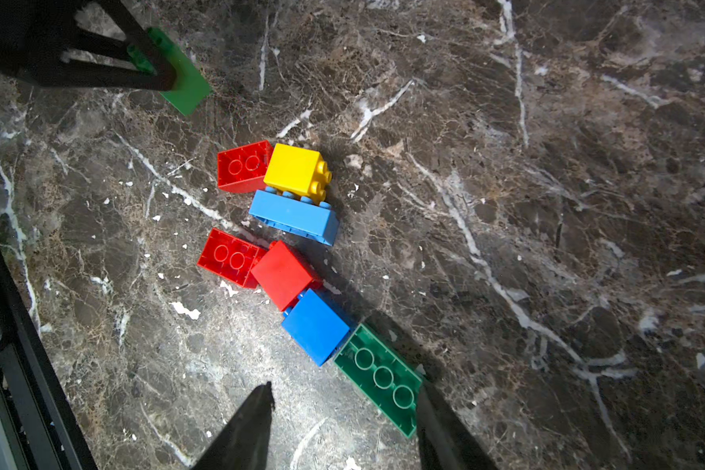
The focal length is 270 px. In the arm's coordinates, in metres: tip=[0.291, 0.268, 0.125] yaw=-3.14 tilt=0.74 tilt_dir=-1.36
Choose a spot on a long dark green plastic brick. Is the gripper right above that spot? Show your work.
Long dark green plastic brick: pixel (365, 358)
Where the gripper would land: (364, 361)
Offset right in the picture ≈ 0.000 m
Offset up in the picture ≈ 0.002 m
Picture right, in the arm's axes = (cos(yaw), sin(yaw)) = (cos(-3.14), sin(-3.14)) = (-1.000, -0.002)
Picture up, in the arm's axes = (-sin(yaw), cos(yaw)) = (0.002, -1.000)
Move = offset right · picture right + offset up · picture up = 0.000 · (-1.000, -0.002) + 0.002 · (0.002, -1.000) = (0.000, -0.002) m
Target = tip + move = (0.291, 0.268) + (0.000, -0.002) = (0.291, 0.266) m
Distance to move = √(0.000² + (-0.002)²) = 0.002 m
Lined up (within 0.02 m)? 0.002 < 0.02, so yes
